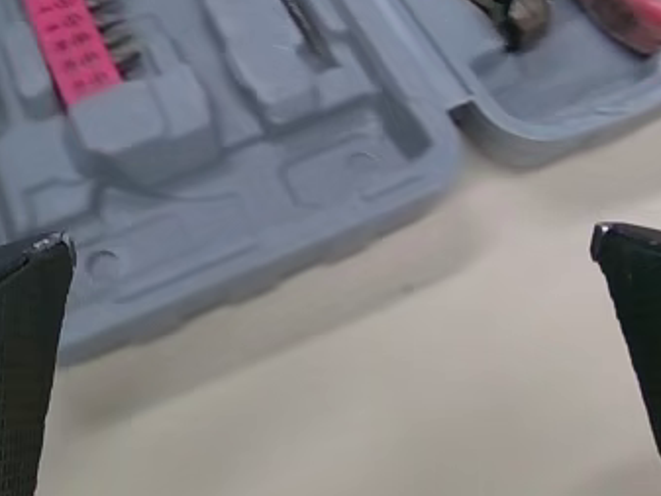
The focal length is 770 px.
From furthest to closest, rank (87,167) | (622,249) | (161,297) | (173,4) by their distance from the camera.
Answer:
(173,4), (87,167), (161,297), (622,249)

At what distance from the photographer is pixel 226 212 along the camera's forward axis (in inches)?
7.41

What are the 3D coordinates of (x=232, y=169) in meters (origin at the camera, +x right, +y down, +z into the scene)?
(-0.025, -0.020, 0.193)

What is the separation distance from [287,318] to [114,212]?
0.162 feet

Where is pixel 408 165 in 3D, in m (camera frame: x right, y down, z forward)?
(0.018, -0.019, 0.183)

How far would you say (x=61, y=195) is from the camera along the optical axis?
187 mm

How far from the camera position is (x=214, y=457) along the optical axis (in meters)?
0.169

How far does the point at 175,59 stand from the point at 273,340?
81 millimetres

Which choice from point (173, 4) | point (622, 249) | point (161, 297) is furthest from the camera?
point (173, 4)

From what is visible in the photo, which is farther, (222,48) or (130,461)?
(222,48)

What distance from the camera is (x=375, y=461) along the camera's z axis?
171 millimetres

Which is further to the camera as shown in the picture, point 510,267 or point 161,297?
point 510,267

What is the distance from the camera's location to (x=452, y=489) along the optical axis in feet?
0.560

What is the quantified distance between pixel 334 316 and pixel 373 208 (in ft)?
0.091

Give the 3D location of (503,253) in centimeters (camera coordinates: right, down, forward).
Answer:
(4.1, 0.1, 19.3)

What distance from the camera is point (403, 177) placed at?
0.589ft

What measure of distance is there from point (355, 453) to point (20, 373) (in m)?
0.103

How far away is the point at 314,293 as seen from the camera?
0.613 ft

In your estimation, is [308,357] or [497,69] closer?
[308,357]

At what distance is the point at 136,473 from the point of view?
16.7 centimetres

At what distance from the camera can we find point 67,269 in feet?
0.325

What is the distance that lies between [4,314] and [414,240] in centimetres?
13.0
